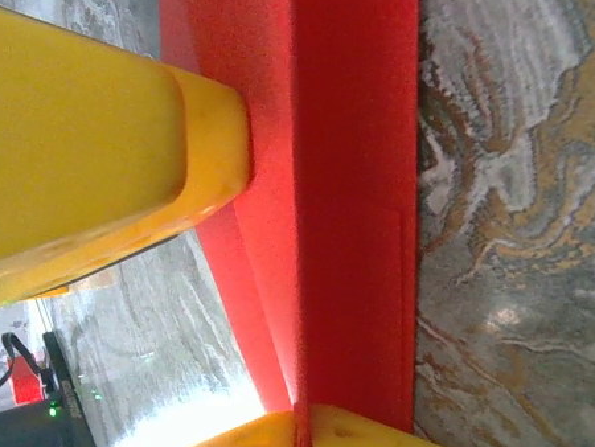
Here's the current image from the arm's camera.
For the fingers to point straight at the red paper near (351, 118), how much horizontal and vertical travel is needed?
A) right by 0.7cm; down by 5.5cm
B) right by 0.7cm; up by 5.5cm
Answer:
B
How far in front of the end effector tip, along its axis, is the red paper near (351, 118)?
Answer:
1.0cm
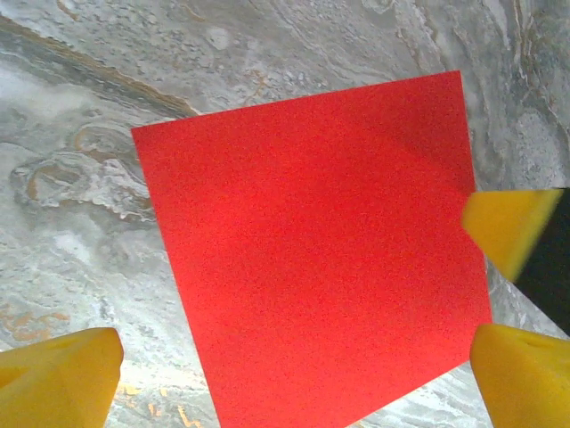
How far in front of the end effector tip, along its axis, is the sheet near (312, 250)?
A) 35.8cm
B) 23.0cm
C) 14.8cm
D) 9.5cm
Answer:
D
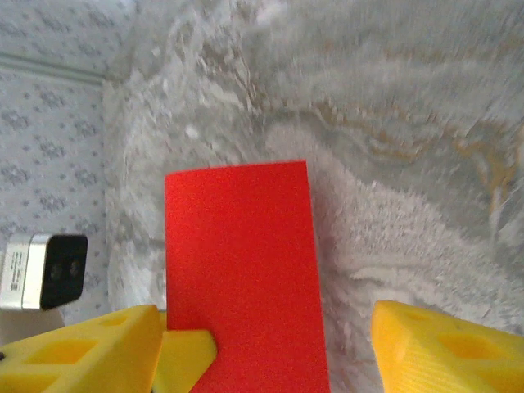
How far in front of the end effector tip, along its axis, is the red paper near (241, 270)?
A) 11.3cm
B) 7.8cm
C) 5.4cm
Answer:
B
